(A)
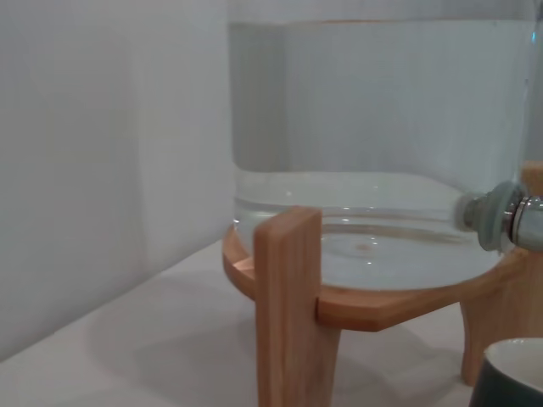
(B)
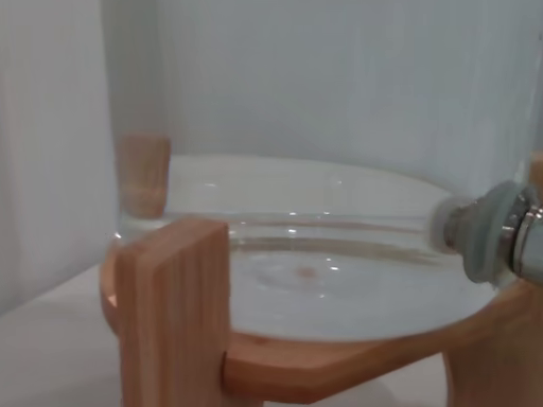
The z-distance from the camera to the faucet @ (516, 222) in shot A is 22.0cm.
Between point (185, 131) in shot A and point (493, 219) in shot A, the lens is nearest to point (493, 219) in shot A.
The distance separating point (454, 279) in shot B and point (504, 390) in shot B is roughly 8.9cm.
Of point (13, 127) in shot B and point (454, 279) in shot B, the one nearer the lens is point (454, 279) in shot B.
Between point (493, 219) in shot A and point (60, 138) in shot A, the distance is 29.2cm.
